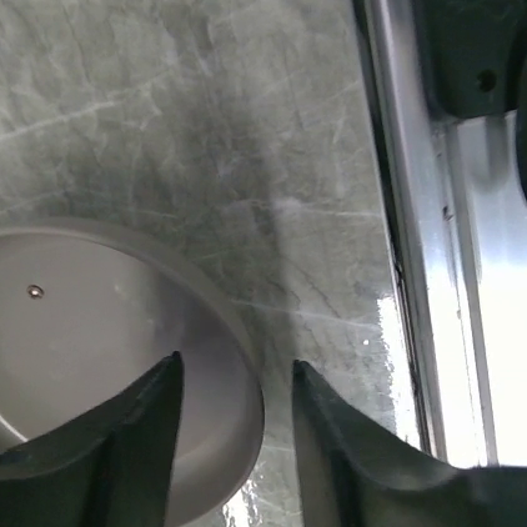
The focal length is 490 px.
**Question:** can u tell if the metal rail is left or right of gripper
Use a full sentence.
**Answer:** Aligning the TCP with the metal rail requires a shift to the right.

**Question:** Distance, please: fingertips to the grey round lid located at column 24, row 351. (in cm) Use a full sentence.
**Answer:** The separation between the fingertips and the grey round lid measures 7.5 centimeters.

**Question:** Estimate how much forward motion is left before the fingertips come level with the metal rail. (in cm) Use a full sentence.
**Answer:** In the gripper's forward direction, the gap from the tips to the metal rail measures 2.3 centimeters.

